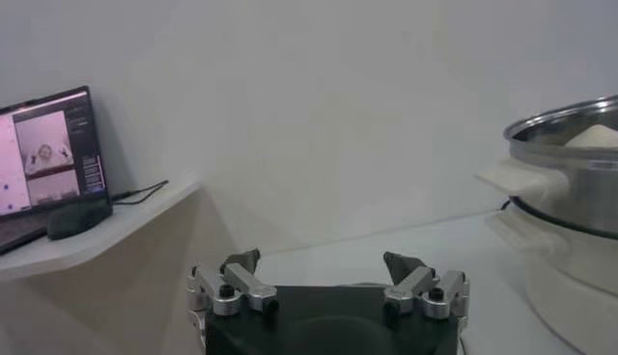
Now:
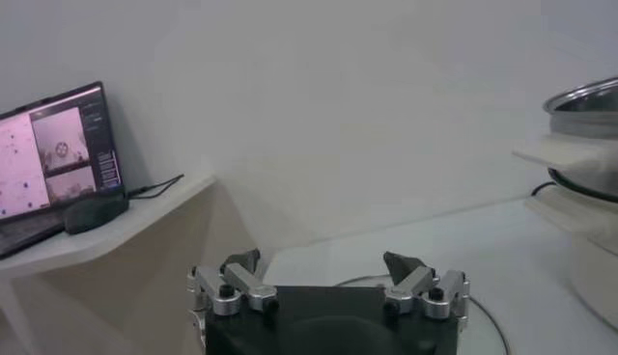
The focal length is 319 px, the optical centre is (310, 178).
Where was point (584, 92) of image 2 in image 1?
[541, 119]
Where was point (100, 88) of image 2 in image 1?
[86, 92]
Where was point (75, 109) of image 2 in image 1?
[60, 112]
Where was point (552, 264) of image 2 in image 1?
[513, 276]
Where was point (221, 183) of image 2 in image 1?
[205, 190]
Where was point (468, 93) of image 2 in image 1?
[444, 111]
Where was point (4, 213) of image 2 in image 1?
out of view
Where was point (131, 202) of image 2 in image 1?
[115, 207]
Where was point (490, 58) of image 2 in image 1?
[464, 79]
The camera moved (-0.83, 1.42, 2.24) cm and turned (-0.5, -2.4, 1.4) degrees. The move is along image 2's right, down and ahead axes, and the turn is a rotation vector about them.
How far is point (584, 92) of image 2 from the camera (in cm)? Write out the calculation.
Match in image 1: (541, 119)
Lens distortion: small
With the camera's turn undone = (541, 119) rotated by (0.5, 2.4, -1.4) degrees = (561, 108)
Shift in x = 561 - 584 = -23 px
Pixels from centre = 561 - 310 = 251 px
Depth = (focal length * move right - pixels from centre * move ahead) / shift = (319 * (-0.83) - 251 * 2.24) / (-23) = (-264.77 - 562.24) / (-23) = -827.01 / (-23) = 36.0 cm
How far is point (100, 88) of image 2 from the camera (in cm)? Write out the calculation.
Match in image 1: (86, 92)
Lens distortion: small
With the camera's turn undone = (86, 92) rotated by (0.5, 2.4, -1.4) degrees = (103, 97)
Shift in y = 97 - 88 = 9 px, too small to triangulate
Depth ~ 66.8 cm
